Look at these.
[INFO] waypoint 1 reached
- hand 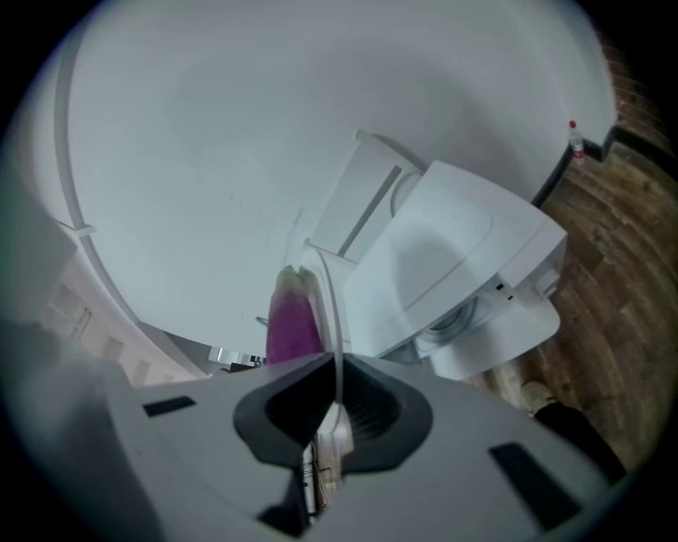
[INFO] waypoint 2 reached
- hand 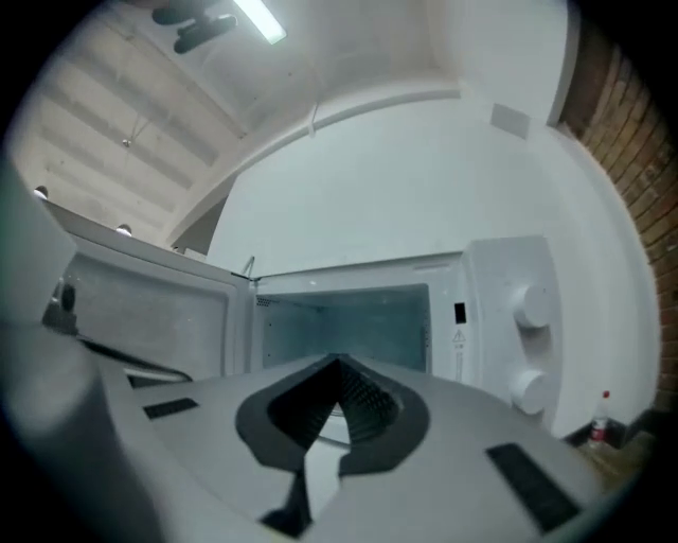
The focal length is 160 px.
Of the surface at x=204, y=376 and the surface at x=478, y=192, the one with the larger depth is the surface at x=478, y=192.
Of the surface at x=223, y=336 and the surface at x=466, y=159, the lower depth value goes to the surface at x=223, y=336.
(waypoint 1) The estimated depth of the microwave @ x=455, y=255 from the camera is 20.3cm.
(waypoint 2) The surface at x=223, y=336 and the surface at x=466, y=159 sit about 101.3cm from each other.
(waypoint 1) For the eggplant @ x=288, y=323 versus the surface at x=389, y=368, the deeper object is the eggplant @ x=288, y=323.
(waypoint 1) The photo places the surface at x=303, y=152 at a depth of 32.5cm.
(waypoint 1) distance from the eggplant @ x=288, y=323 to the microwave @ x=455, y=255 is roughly 23.6cm
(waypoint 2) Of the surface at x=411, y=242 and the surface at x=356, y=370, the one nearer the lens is the surface at x=356, y=370.
